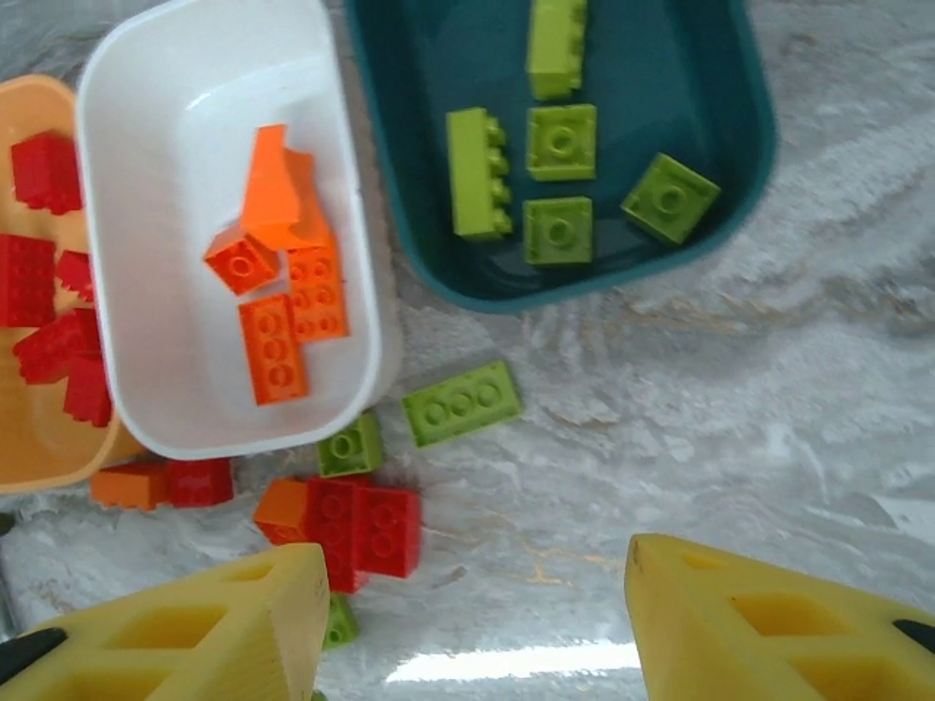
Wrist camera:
**Does the lime plate at [460, 402] surpass 1.9 cm in width?
1: Yes
2: No**
1

**Now find how far the red block at [367, 530] is from the white tray at [133, 88].
1: 30 cm
2: 17 cm
3: 53 cm**
1

**Quick check: how far is the orange tray at [22, 473] from the dark teal tray at [738, 162]?
1: 79 cm
2: 44 cm**
2

